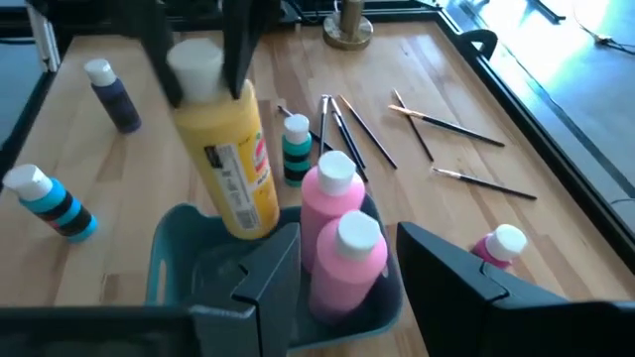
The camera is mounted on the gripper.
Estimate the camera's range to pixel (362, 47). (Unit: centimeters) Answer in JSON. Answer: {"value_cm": 61.7}
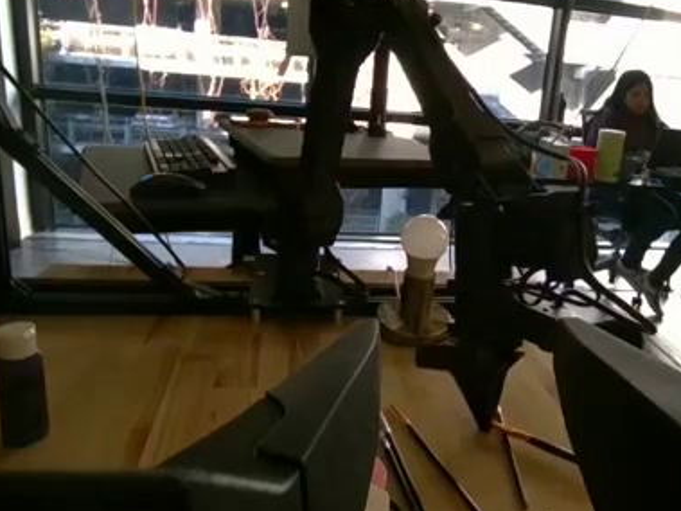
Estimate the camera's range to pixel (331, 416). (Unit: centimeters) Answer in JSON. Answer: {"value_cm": 6.9}
